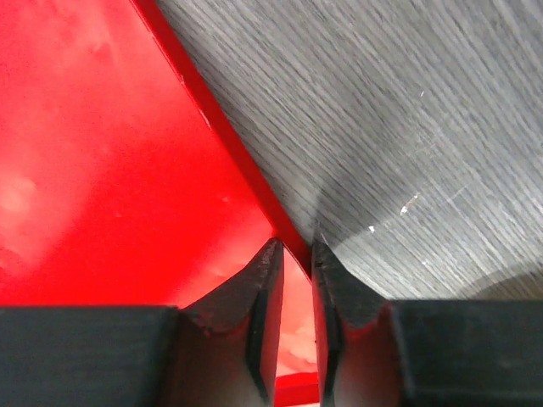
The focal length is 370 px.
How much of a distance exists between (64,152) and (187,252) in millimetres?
62

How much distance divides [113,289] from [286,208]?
0.361 feet

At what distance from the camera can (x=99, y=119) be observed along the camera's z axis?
5.27 inches

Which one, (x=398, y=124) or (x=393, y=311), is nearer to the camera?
(x=393, y=311)

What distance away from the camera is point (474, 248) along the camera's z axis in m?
0.134

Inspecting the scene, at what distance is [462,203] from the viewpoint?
12.4 cm

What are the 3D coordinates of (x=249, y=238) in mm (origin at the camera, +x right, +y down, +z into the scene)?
(-9, 15, 153)

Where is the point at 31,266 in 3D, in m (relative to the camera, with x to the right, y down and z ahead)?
(-0.122, 0.032, 0.197)

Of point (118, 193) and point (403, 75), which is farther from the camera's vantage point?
point (118, 193)

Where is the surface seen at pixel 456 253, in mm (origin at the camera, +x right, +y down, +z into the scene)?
(72, 19, 137)

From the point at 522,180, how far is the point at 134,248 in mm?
159

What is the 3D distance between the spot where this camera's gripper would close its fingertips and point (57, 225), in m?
0.110

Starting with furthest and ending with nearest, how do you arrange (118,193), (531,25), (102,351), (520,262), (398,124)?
(118,193), (520,262), (398,124), (531,25), (102,351)

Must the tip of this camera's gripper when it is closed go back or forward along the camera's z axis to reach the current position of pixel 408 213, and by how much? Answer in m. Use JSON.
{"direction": "back", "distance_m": 0.018}

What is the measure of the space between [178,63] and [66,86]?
4.5cm

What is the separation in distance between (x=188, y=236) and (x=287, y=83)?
0.080 m

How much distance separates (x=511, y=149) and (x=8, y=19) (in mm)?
161

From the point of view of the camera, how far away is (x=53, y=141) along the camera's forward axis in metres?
0.145

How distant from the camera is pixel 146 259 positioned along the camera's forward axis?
0.175 metres

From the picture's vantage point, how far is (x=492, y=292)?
14.5cm

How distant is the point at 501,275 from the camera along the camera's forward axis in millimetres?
139

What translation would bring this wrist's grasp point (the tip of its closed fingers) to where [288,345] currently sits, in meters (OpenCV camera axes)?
(-0.001, 0.056, 0.042)

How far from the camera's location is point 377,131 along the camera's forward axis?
0.116m

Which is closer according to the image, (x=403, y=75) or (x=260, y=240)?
(x=403, y=75)

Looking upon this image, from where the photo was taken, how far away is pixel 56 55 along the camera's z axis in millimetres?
123

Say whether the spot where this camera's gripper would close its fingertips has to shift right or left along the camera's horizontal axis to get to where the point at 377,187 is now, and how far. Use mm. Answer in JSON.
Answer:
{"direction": "right", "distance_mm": 27}

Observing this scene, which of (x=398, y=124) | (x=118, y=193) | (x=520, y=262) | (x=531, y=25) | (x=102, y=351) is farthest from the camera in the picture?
(x=118, y=193)
